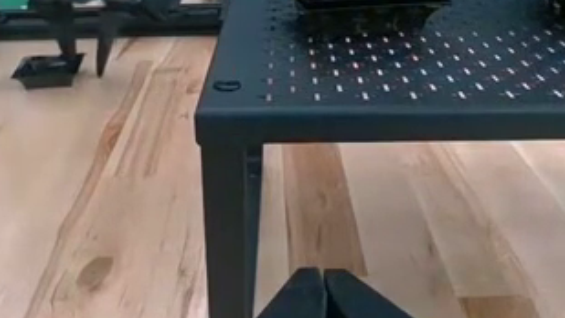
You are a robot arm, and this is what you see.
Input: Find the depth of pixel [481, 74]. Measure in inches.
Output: roughly 8.5 in
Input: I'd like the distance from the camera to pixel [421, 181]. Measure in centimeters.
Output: roughly 41.2 cm
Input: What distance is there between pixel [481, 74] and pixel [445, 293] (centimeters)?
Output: roughly 14.1 cm
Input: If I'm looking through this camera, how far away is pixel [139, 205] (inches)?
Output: roughly 15.2 in
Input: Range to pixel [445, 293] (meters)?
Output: roughly 0.312 m
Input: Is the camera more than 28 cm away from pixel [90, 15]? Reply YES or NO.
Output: YES
